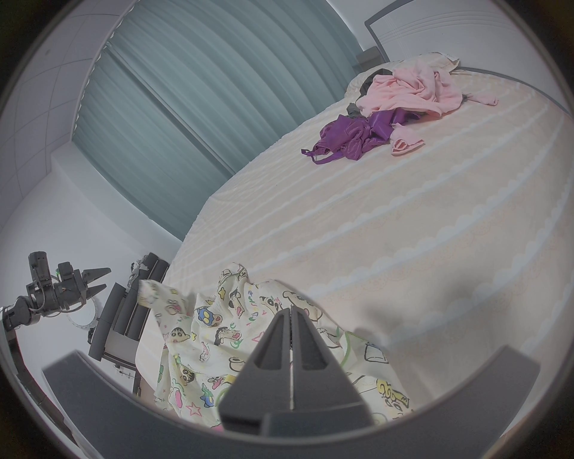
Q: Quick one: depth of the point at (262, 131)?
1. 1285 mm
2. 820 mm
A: 1.
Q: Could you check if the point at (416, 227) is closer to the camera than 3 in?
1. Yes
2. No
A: 2.
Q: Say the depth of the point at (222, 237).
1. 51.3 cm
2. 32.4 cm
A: 1.
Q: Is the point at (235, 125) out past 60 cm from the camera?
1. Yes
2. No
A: 1.
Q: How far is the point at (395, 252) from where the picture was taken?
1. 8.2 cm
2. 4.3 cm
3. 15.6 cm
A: 3.
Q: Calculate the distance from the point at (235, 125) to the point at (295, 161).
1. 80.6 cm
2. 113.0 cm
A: 2.
